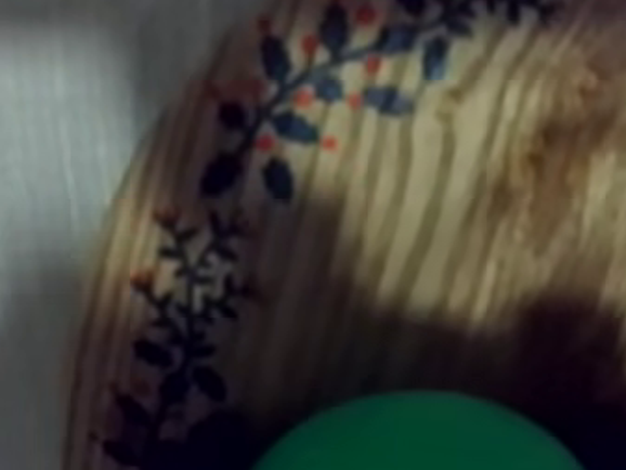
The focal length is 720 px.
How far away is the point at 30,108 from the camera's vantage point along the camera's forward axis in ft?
0.45

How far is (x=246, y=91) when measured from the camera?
12.8 centimetres

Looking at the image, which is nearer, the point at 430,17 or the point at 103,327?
the point at 430,17

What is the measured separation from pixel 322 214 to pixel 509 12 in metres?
0.05

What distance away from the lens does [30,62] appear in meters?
0.13

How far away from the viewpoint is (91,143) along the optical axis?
13.7cm

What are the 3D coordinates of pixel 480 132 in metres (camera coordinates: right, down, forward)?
(0.029, -0.018, 0.124)

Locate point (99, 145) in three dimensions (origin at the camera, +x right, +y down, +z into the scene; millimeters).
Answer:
(-42, -17, 137)

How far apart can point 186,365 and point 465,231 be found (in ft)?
0.20

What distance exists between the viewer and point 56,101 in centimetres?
13.5

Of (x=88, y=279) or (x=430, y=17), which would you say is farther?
(x=88, y=279)

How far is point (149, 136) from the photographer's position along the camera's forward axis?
134mm

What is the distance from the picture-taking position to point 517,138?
123 mm

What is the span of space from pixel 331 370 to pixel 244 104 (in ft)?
0.17

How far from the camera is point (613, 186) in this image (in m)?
0.12

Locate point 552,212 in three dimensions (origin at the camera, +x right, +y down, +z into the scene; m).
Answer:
(0.043, -0.004, 0.126)

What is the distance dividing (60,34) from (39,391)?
79 millimetres

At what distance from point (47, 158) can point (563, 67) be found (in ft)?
0.33

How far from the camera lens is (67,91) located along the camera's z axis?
0.14m

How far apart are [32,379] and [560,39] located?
0.435 ft
